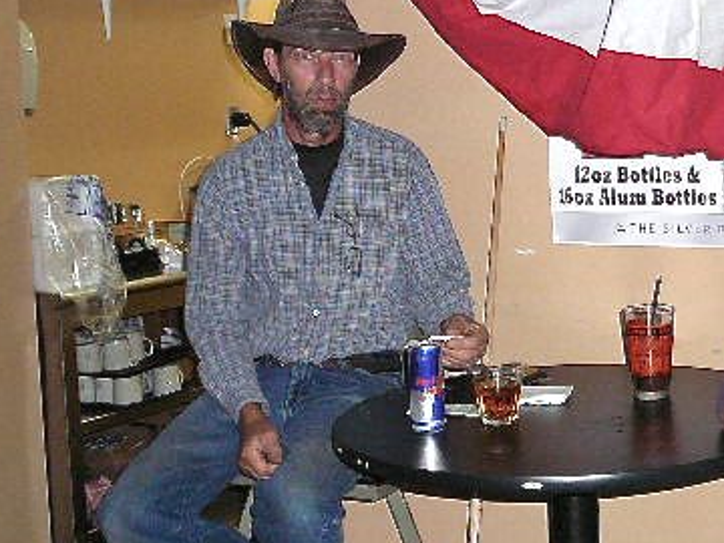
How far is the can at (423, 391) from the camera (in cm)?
208.5
